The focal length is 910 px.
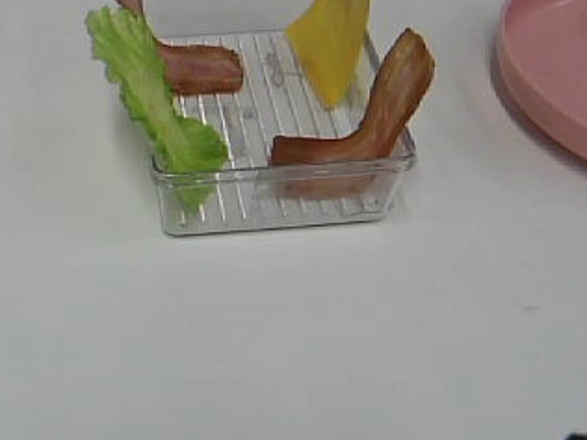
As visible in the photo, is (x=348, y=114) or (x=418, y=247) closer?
(x=418, y=247)

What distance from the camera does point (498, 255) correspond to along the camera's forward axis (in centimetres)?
49.5

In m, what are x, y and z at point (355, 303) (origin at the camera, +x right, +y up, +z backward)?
(0.031, -0.042, -0.462)

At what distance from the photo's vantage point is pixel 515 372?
0.444m

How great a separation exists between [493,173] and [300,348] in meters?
0.171

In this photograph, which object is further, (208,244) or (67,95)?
(67,95)

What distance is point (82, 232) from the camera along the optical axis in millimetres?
473

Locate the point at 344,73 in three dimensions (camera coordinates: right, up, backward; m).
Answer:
(0.029, 0.086, -0.550)

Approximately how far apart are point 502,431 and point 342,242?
0.415 ft

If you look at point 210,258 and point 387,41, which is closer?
point 210,258

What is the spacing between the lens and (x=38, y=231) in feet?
1.541

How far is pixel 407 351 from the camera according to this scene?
444mm

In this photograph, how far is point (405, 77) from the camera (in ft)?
1.571

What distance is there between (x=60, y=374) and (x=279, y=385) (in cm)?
10.2

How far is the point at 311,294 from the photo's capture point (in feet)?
1.516

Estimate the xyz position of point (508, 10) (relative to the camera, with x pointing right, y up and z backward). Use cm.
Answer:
(13.1, 13.0, -60.2)

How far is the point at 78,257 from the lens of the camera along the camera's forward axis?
0.461m

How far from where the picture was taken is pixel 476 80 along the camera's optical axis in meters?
0.594

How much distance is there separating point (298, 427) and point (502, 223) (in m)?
0.175

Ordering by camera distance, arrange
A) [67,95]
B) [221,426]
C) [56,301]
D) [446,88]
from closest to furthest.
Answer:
1. [221,426]
2. [56,301]
3. [67,95]
4. [446,88]

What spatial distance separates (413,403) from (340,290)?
0.232 feet

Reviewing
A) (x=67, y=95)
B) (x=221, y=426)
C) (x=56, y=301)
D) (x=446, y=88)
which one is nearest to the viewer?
(x=221, y=426)

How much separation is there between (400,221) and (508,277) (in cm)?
6.2
